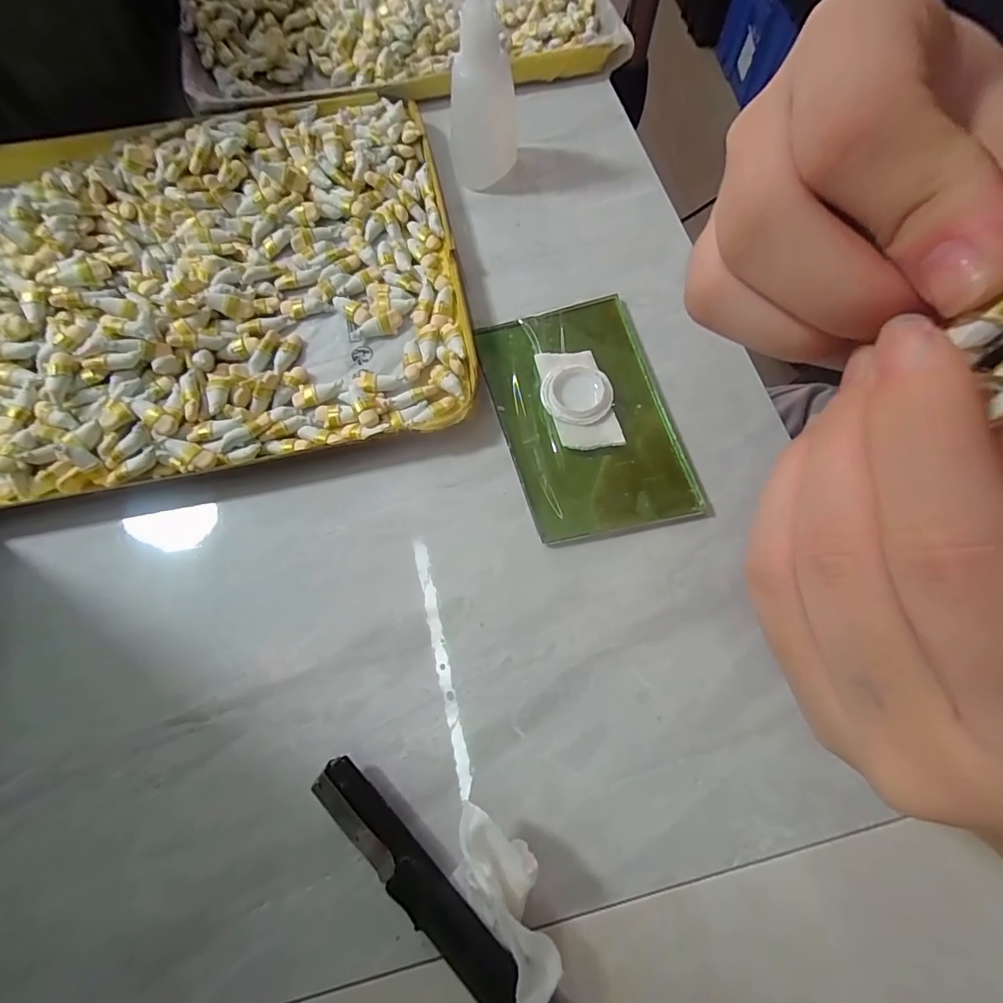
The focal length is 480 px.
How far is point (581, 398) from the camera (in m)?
0.19
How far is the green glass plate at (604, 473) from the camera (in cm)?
19.9
